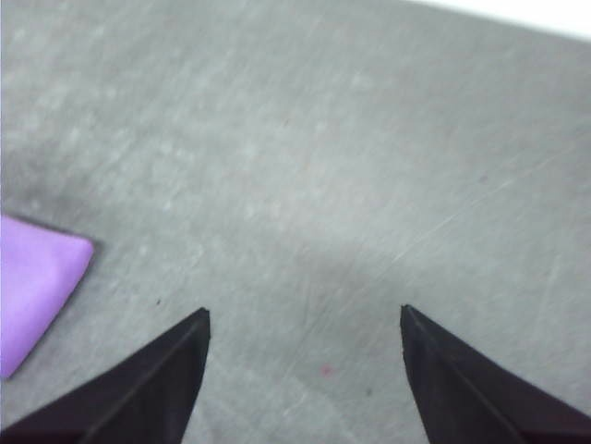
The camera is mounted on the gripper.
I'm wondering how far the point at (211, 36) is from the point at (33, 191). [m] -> roughly 0.297 m
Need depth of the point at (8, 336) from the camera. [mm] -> roughly 344 mm
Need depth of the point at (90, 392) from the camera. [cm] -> roughly 7.8 cm
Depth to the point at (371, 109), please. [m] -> roughly 0.503 m
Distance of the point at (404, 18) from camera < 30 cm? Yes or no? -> no
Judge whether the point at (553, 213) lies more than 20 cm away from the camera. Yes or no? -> yes
